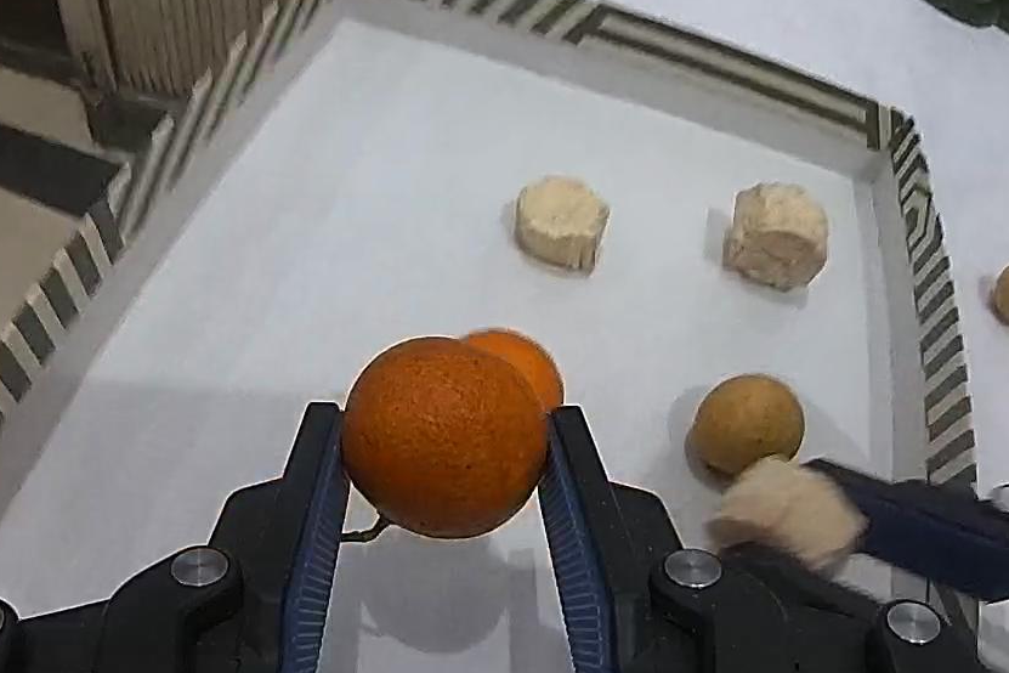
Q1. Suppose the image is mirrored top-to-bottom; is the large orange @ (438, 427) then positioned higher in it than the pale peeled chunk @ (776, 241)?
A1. yes

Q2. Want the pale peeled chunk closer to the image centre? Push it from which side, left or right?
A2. right

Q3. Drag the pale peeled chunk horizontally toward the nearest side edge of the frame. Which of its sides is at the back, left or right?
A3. left

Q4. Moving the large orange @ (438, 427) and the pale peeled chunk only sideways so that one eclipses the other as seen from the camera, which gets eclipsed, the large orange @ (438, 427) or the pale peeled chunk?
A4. the pale peeled chunk

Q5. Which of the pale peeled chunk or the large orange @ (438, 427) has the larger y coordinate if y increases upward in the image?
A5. the pale peeled chunk

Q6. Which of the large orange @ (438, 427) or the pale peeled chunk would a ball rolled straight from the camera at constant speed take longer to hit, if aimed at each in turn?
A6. the pale peeled chunk

